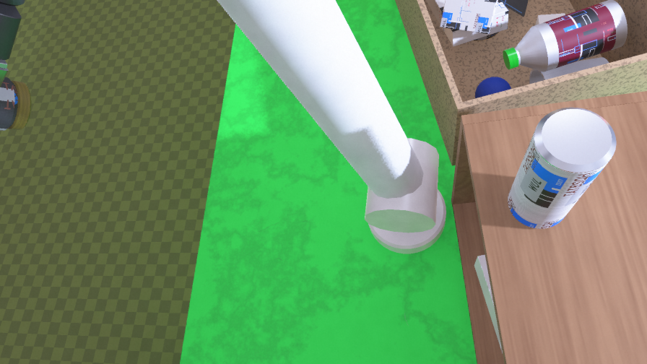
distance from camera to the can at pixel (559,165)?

about 13 inches

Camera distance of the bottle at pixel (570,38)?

about 25 inches

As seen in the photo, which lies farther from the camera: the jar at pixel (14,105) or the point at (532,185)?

the jar at pixel (14,105)

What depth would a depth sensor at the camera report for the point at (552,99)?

about 24 inches

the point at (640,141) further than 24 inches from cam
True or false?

false

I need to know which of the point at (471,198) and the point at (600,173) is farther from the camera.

the point at (471,198)

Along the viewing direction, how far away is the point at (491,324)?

about 25 inches

